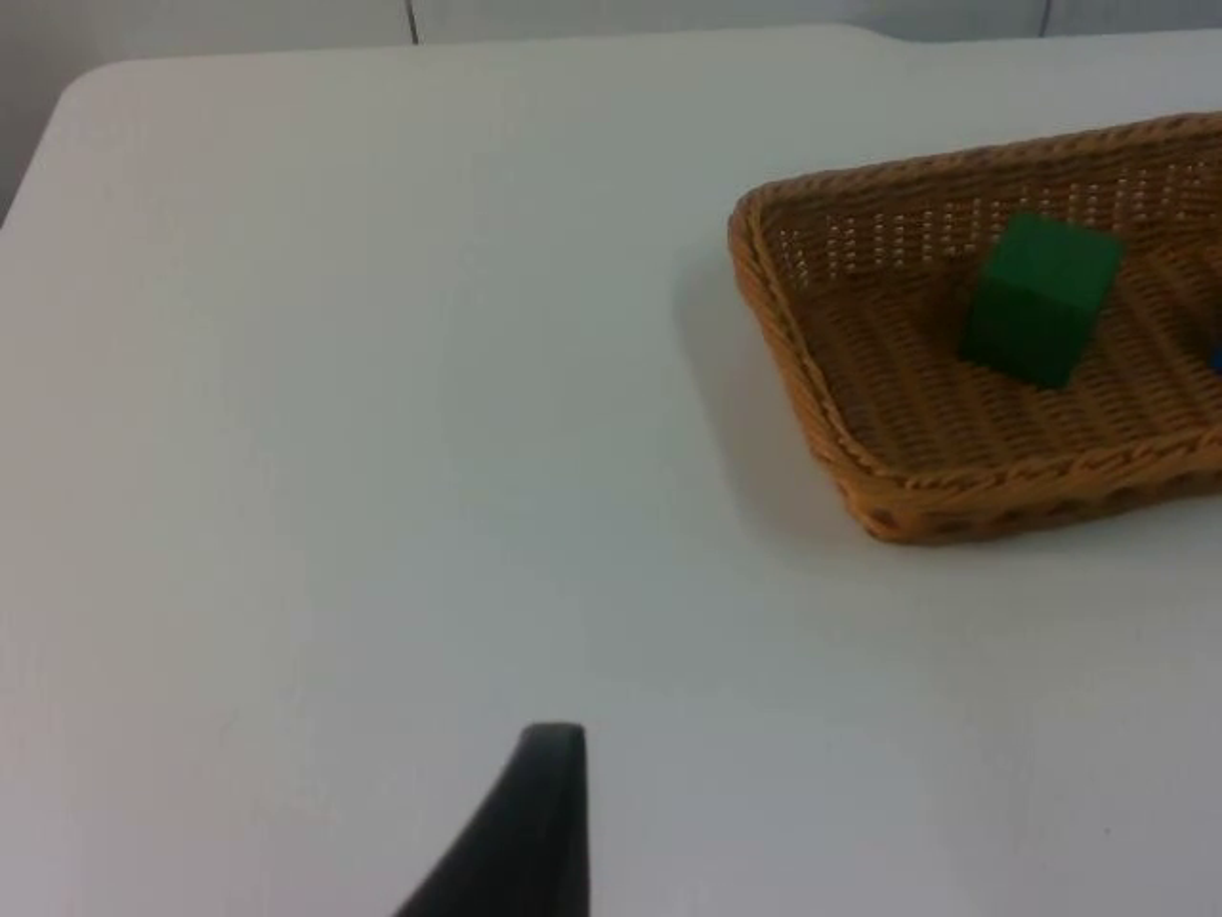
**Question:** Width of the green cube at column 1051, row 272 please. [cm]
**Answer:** 4.9

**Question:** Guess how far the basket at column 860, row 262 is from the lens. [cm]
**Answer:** 55.5

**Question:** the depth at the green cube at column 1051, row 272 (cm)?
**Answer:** 49.4

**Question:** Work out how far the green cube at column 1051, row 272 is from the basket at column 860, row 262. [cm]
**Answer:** 9.2

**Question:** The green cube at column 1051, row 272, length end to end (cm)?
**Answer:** 6.9

